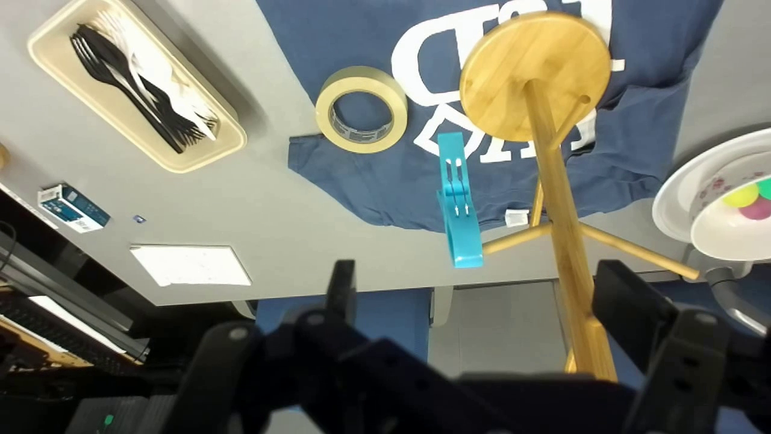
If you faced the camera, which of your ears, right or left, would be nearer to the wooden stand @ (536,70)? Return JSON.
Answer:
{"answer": "left"}
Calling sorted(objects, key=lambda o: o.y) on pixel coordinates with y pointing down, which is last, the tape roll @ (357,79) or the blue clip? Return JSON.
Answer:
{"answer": "the blue clip"}
